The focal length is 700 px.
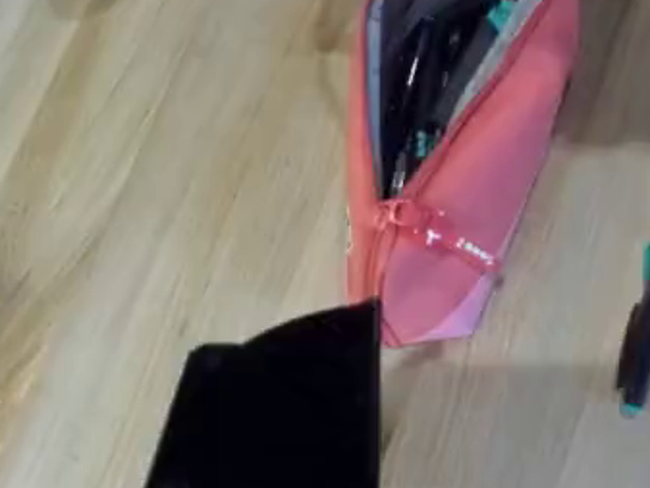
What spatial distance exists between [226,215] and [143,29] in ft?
0.519

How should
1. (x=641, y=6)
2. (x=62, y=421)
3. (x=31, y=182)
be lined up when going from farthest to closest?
(x=31, y=182)
(x=62, y=421)
(x=641, y=6)

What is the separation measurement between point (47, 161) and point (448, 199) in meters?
0.307

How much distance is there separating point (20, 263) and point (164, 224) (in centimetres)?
10.6

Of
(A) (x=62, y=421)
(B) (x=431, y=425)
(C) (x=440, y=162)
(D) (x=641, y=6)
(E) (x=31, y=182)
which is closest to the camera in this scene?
(C) (x=440, y=162)

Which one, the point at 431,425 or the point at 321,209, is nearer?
the point at 431,425

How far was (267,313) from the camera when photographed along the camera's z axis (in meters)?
0.429

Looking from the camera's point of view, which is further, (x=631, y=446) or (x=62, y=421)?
(x=62, y=421)

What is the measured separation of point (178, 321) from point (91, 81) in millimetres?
189

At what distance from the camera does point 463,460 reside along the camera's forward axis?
1.229ft

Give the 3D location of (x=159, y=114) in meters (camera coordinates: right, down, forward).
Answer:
(-0.111, -0.087, 0.490)

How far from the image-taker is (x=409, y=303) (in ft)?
1.148

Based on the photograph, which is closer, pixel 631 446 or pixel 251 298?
pixel 631 446

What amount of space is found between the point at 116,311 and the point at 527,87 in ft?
0.936

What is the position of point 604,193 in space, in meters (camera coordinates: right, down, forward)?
(0.160, -0.029, 0.391)

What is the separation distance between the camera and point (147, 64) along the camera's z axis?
1.650 feet

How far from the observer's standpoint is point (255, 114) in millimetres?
469

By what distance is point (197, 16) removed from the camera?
1.649ft

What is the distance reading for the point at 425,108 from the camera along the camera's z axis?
401 mm

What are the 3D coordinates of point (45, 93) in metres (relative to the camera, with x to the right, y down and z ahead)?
(-0.197, -0.107, 0.521)

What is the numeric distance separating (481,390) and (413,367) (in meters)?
0.040

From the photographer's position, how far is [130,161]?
48.6 centimetres

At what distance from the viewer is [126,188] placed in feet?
1.579
